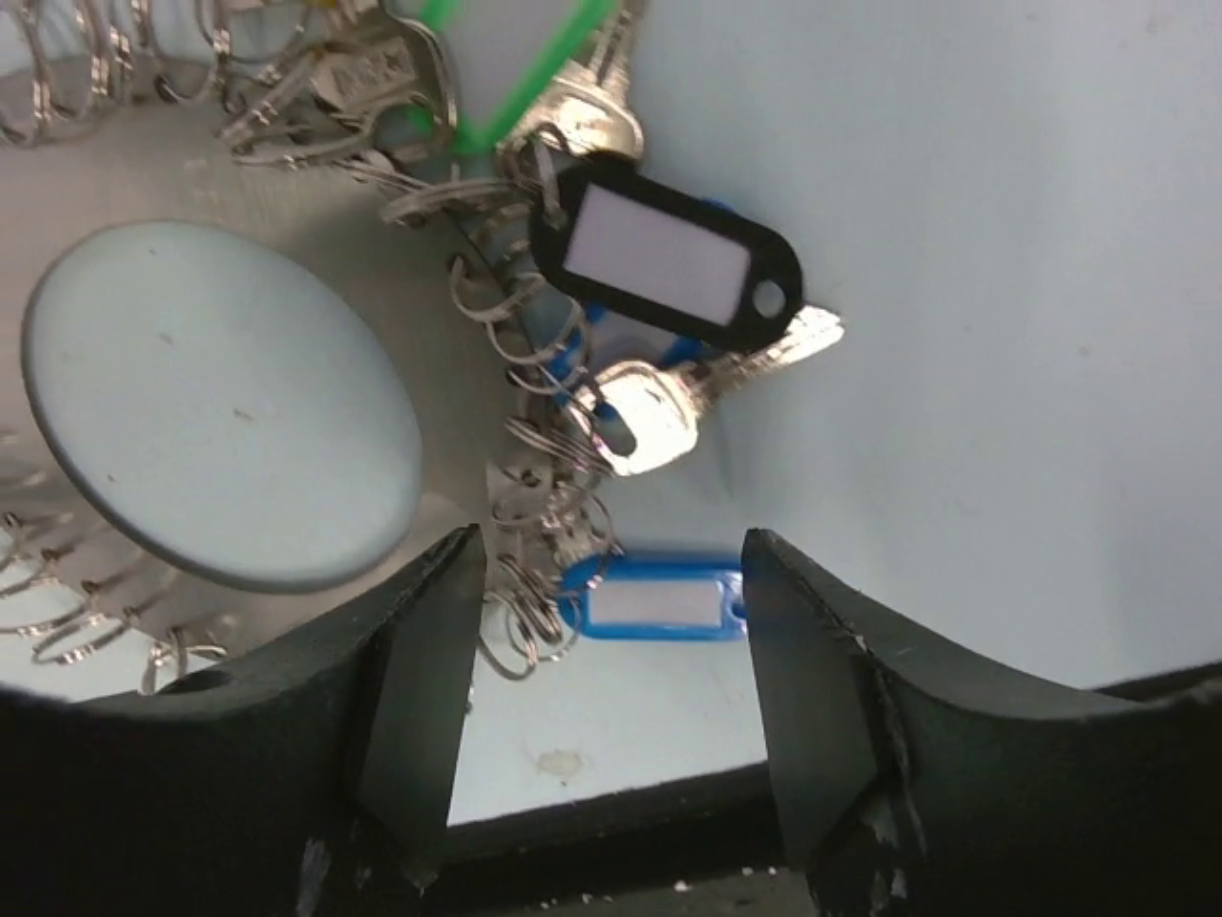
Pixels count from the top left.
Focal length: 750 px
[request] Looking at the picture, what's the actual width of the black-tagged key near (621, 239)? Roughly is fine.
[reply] 1 inch
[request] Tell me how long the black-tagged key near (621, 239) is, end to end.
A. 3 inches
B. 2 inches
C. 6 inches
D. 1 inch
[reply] B. 2 inches
